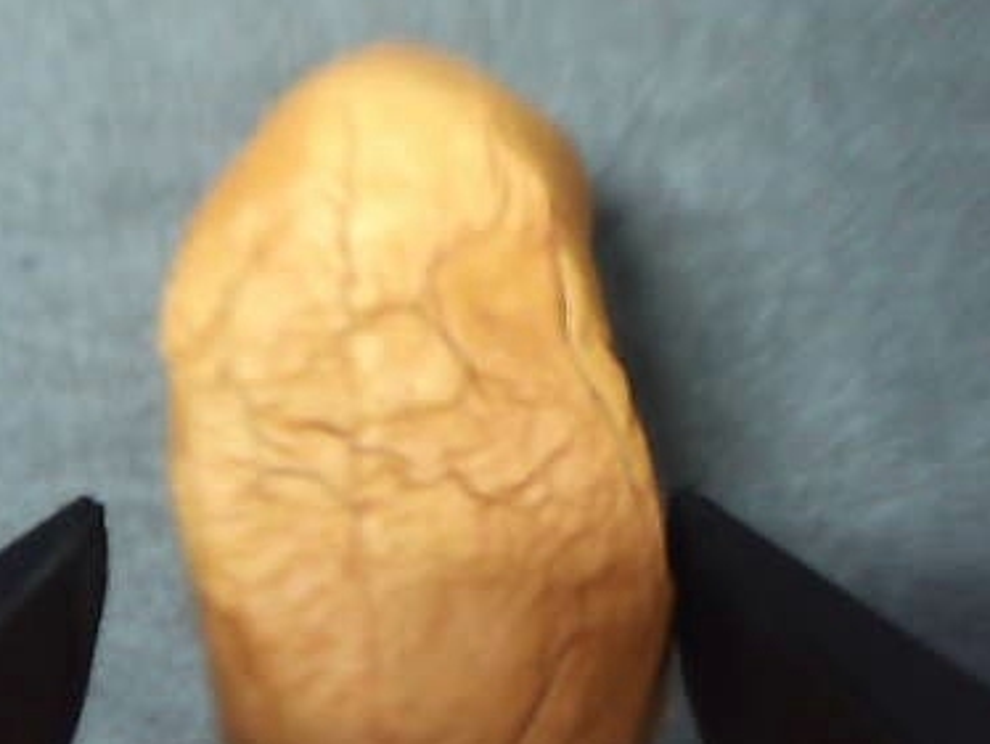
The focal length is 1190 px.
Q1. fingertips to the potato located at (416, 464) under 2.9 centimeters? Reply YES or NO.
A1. YES

